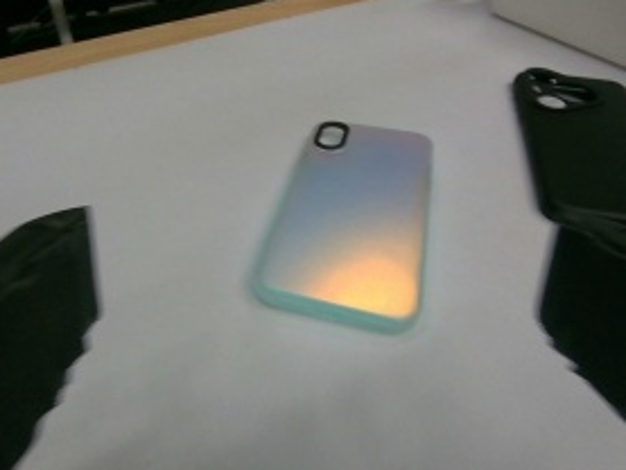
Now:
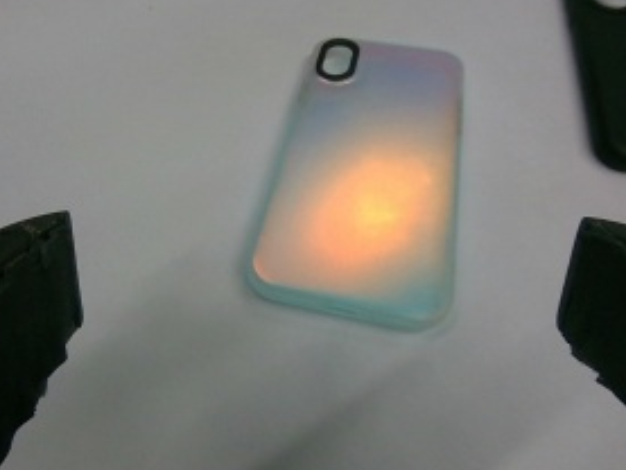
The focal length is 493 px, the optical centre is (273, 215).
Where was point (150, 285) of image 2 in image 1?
[171, 292]
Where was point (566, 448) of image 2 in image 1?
[520, 426]
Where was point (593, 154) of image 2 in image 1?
[538, 211]
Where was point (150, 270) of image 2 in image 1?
[172, 281]
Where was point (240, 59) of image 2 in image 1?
[253, 135]
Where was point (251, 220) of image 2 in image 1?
[258, 248]
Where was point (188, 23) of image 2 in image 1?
[213, 109]
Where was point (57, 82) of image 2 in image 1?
[104, 145]
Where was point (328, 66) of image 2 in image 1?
[324, 140]
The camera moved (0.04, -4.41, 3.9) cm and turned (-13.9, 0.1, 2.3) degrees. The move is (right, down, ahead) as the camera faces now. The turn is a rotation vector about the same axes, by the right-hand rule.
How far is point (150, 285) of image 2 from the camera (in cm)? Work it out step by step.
Same point in image 1: (171, 292)
Lens distortion: small
Corrected for the turn = (171, 292) rotated by (13.9, -0.1, -2.3) degrees = (172, 176)
Parallax in y = 176 − 285 = -109 px
Pixels from centre = 176 − 215 = -39 px
Depth = (focal length × move down − pixels from centre × move ahead) ÷ parallax = (493 × (-4.41) − (-39) × 3.9) ÷ (-109) = (-2174.13 − (-152.1)) ÷ (-109) = -2022.03 ÷ (-109) = 18.6 cm
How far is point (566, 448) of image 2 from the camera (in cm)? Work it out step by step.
Same point in image 1: (520, 426)
Lens distortion: small
Corrected for the turn = (520, 426) rotated by (13.9, -0.1, -2.3) degrees = (508, 286)
Parallax in y = 286 − 448 = -162 px
Pixels from centre = 286 − 215 = 71 px
Depth = (focal length × move down − pixels from centre × move ahead) ÷ parallax = (493 × (-4.41) − 71 × 3.9) ÷ (-162) = (-2174.13 − 276.9) ÷ (-162) = -2451.03 ÷ (-162) = 15.1 cm
